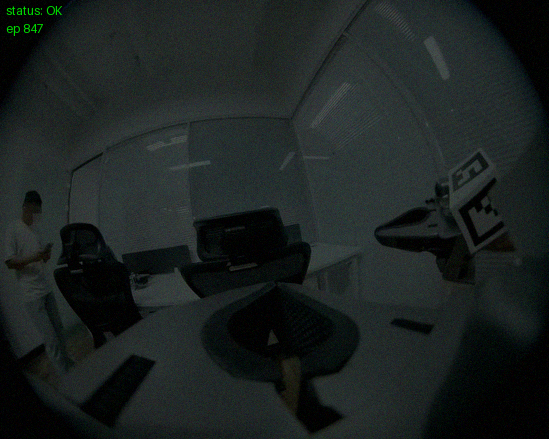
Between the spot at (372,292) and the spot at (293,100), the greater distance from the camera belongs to the spot at (293,100).
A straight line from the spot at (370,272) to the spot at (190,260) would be 157.9 centimeters long.
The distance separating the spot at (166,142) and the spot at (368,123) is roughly 196.8 centimeters.
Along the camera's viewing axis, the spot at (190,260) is 110.3 centimeters out.
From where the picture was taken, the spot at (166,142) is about 110.5 centimeters away.
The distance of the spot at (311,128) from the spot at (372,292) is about 165.0 centimeters.
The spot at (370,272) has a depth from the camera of 83.0 centimeters.
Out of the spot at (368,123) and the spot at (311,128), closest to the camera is the spot at (368,123).
